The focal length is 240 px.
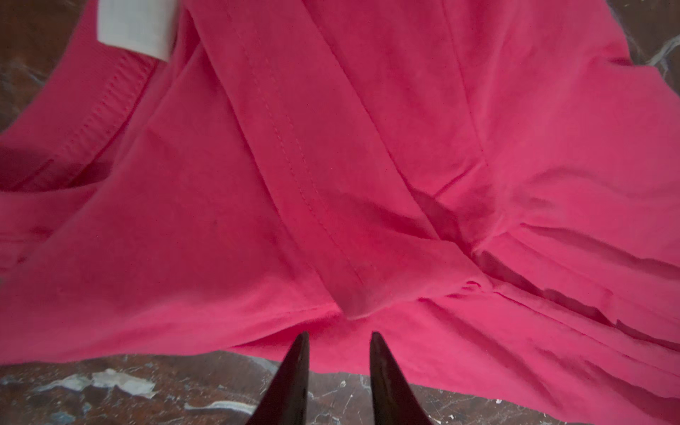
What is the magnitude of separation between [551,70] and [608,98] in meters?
0.047

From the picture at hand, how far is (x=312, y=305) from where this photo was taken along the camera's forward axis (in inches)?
4.69

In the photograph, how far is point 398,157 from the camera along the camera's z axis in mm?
118

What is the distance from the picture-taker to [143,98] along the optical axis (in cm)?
10.0

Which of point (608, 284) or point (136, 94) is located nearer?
point (136, 94)

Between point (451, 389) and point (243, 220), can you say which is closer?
point (243, 220)

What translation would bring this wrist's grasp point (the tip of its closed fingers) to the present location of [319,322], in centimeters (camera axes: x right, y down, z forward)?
(-1.0, 0.7, 4.0)

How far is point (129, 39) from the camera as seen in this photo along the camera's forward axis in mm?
87

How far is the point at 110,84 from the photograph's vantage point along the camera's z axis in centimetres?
9.8

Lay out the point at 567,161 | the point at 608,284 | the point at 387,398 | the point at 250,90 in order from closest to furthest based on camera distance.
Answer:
the point at 387,398 → the point at 250,90 → the point at 567,161 → the point at 608,284

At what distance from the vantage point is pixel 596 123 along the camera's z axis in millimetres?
135

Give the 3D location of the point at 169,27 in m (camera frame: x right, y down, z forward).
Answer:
(-0.064, -0.065, 0.090)

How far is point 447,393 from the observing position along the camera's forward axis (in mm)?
182

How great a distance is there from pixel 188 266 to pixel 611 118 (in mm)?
231

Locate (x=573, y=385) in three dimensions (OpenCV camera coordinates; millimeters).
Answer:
(191, 132, 193)

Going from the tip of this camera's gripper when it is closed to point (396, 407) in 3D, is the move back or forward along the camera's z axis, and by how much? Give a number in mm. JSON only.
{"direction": "back", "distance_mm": 34}

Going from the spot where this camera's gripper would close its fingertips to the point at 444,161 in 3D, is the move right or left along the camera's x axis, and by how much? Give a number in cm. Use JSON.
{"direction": "right", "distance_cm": 5.4}

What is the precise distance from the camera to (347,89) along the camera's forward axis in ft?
0.332

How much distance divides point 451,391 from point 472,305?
7.5 cm

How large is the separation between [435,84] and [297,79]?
2.43 inches

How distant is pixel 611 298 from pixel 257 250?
0.255 metres

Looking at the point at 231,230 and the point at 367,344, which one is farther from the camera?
the point at 367,344

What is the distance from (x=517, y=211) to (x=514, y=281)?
0.166ft

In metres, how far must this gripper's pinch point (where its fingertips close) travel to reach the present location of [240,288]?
0.047

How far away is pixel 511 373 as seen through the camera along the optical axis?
0.178 meters

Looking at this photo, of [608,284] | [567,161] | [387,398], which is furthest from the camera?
[608,284]

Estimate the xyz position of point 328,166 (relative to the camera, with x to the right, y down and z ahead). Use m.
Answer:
(-0.004, -0.018, 0.104)
